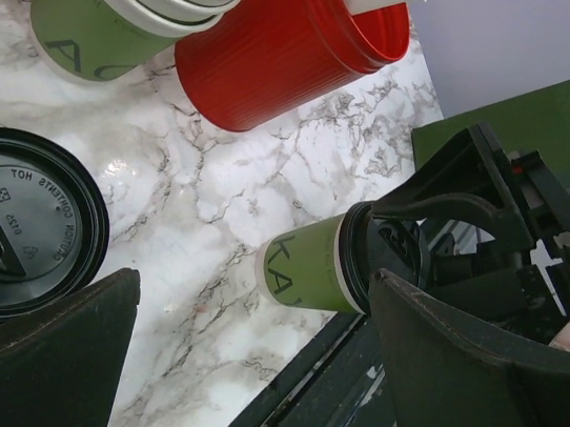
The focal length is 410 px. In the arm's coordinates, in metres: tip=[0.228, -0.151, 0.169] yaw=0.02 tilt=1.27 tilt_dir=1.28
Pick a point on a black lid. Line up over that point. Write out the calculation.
Black lid: pixel (20, 216)
Going straight down, the gripper lands at: (84, 304)
Offset right in the image ~ -0.052 m
Offset up in the image ~ 0.039 m
Image right, in the arm's axes = (cos(yaw), sin(yaw)) = (cos(0.02), sin(0.02)) = (1.000, 0.020)
Image up, in the arm's axes = (-sin(yaw), cos(yaw)) = (-0.020, 1.000)
Move = offset right * image right + offset up * image up = -0.052 * (1.000, 0.020) + 0.039 * (-0.020, 1.000) = (-0.053, 0.038) m
New position = tip + move = (0.228, -0.151) + (-0.053, 0.038) = (0.175, -0.113) m
Length of the move = sqrt((-0.053)**2 + 0.038**2) = 0.065 m
Lined up already (within 0.02 m)? 0.065 >= 0.02, so no
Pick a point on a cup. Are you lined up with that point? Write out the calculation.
Cup: pixel (93, 31)
Going straight down, the gripper lands at: (84, 304)
Offset right in the image ~ -0.040 m (measured parallel to the ground, though from here the point appears right of the landing spot)
Offset up in the image ~ 0.136 m
Image right, in the arm's axes = (cos(yaw), sin(yaw)) = (cos(0.02), sin(0.02)) = (1.000, 0.020)
Image up, in the arm's axes = (-sin(yaw), cos(yaw)) = (-0.020, 1.000)
Move = offset right * image right + offset up * image up = -0.040 * (1.000, 0.020) + 0.136 * (-0.020, 1.000) = (-0.043, 0.135) m
New position = tip + move = (0.228, -0.151) + (-0.043, 0.135) = (0.185, -0.016) m
Length of the move = sqrt((-0.043)**2 + 0.135**2) = 0.142 m
Lined up (within 0.02 m)? 0.142 >= 0.02, so no
